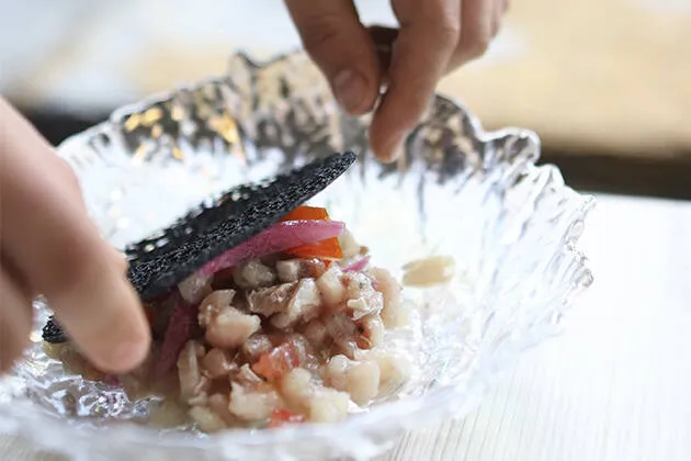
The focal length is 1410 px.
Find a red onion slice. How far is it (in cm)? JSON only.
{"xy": [275, 242], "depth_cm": 34.3}
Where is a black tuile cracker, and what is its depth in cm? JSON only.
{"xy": [221, 228], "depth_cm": 35.4}
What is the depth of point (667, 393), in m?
0.356
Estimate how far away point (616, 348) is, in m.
0.372
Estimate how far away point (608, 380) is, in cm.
36.0
